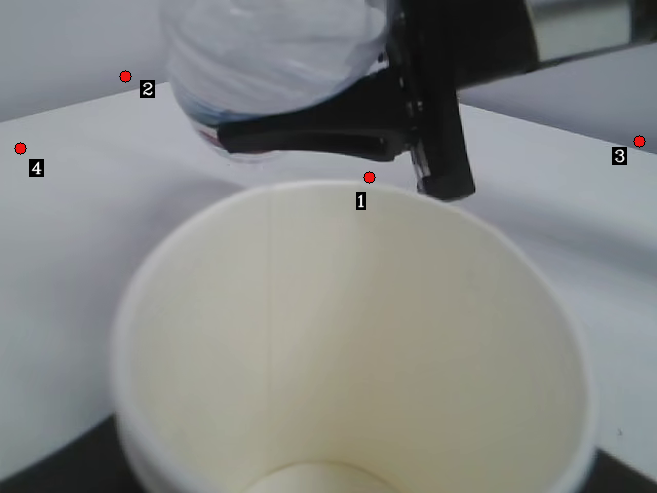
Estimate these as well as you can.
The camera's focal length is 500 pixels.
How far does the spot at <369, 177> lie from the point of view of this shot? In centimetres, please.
38.1 cm
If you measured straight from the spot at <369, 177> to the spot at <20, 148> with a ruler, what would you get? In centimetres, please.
24.0 cm
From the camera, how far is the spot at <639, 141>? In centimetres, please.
53.3 cm
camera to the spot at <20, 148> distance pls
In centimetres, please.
34.1 cm
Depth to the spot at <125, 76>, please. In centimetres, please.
49.1 cm
